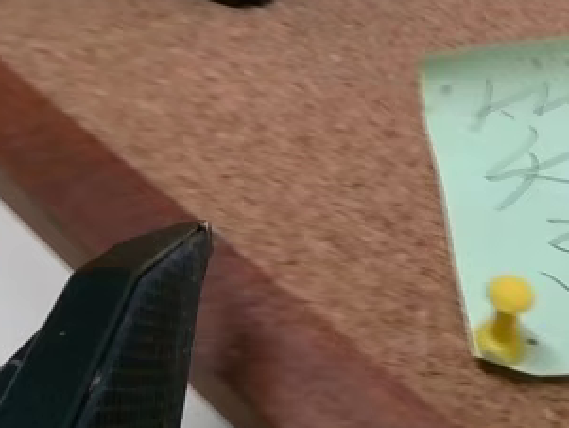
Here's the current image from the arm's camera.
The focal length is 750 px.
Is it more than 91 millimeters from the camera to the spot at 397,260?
yes
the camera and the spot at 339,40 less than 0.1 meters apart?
no
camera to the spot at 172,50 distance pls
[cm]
17.2
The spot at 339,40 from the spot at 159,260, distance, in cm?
9.9
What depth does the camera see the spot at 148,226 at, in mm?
133
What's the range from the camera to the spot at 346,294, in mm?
122
